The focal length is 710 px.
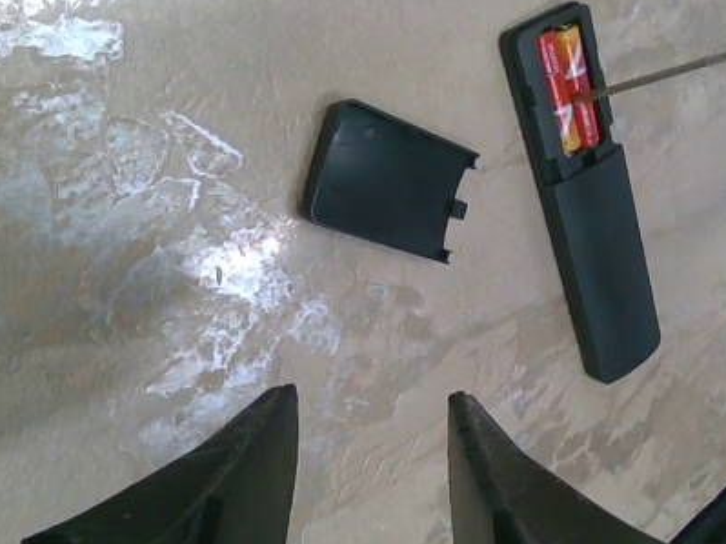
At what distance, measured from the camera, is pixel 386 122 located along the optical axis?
216 millimetres

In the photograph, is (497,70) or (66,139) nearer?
(66,139)

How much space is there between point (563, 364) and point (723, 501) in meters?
0.179

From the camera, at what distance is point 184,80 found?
0.189 metres

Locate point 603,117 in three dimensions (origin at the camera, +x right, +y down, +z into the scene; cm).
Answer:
(8.9, -5.7, 25.9)

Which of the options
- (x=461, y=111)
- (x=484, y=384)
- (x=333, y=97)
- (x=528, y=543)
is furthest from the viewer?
(x=484, y=384)

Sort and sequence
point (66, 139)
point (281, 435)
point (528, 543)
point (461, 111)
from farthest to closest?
point (461, 111) → point (66, 139) → point (281, 435) → point (528, 543)

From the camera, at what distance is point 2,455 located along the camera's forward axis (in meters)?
0.181

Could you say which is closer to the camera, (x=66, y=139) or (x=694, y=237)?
(x=66, y=139)

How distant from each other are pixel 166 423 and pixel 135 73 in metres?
0.094

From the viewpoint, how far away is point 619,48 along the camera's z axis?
27.5cm

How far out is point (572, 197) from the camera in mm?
261

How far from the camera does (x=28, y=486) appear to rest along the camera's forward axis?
0.185m

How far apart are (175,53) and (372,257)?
84 millimetres

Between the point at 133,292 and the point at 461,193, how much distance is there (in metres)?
0.113

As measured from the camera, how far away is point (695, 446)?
14.19 inches

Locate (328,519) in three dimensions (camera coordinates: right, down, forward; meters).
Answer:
(-0.012, 0.084, 0.239)

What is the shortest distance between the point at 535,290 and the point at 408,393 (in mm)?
67

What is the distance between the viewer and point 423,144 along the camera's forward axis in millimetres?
225

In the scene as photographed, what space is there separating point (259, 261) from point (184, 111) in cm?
4.6

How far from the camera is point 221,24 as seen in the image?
0.626 feet

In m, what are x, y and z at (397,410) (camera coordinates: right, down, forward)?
(0.012, 0.048, 0.247)

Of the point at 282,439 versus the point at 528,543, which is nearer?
the point at 528,543
